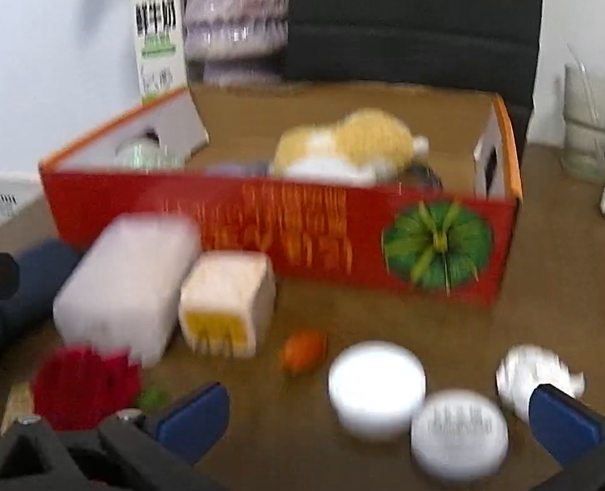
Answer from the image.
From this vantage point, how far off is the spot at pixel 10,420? The spot at pixel 10,420 appears at a camera distance of 184 millimetres.
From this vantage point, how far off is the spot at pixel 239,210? The spot at pixel 239,210 appears at a camera distance of 260 millimetres.
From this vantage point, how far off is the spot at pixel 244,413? The spot at pixel 244,413 appears at a camera distance of 199 millimetres.
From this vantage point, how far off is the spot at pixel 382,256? The spot at pixel 382,256 appears at a camera distance of 251 millimetres.
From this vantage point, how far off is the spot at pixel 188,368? The spot at pixel 188,368 appears at a camera distance of 225 millimetres.
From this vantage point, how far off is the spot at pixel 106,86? The spot at pixel 106,86 appears at a camera distance of 728 millimetres.
